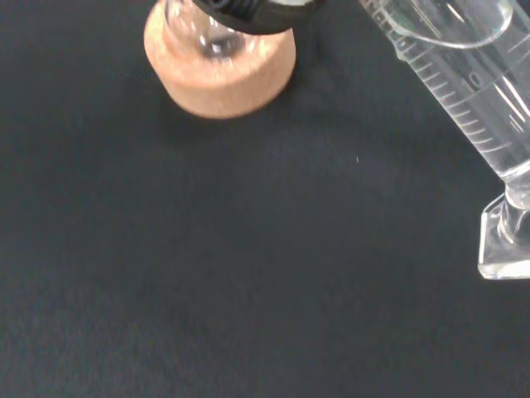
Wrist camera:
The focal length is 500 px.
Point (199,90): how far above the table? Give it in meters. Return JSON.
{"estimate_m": 0.028}
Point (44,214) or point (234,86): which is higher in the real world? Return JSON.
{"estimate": "point (234,86)"}
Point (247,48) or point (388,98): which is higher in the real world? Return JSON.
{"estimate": "point (247,48)"}
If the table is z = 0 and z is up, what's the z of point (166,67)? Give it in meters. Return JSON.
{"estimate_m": 0.037}
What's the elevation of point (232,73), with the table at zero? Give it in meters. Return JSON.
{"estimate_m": 0.033}
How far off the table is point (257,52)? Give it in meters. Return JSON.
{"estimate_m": 0.035}
